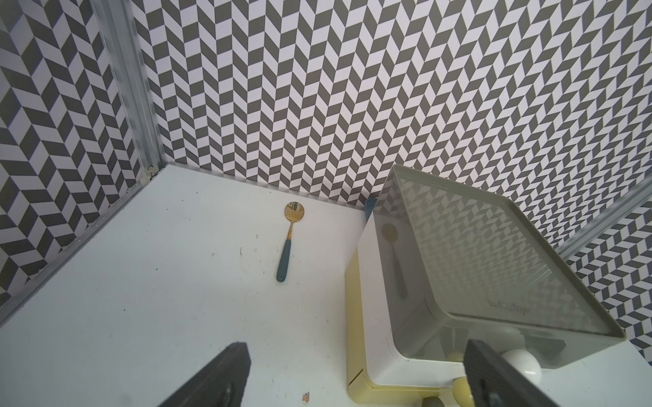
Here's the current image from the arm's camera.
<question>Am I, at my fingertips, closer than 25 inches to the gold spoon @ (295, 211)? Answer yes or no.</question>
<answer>yes</answer>
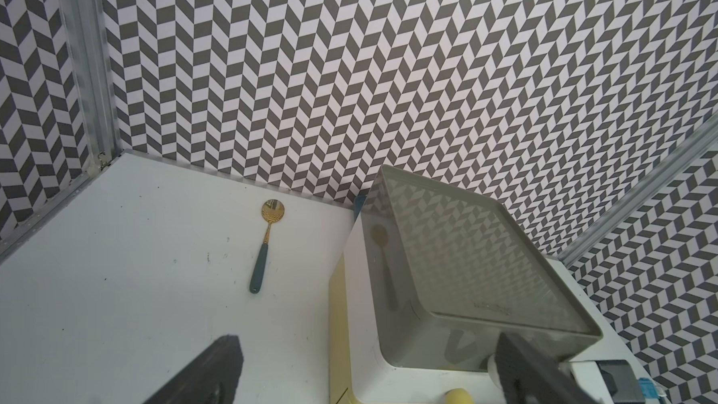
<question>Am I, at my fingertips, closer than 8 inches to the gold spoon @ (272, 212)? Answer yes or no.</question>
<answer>no</answer>
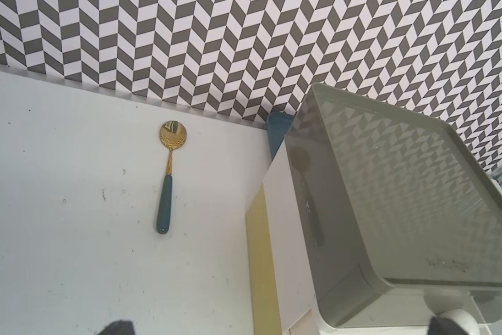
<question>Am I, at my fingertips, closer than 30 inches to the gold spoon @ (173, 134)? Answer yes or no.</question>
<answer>yes</answer>
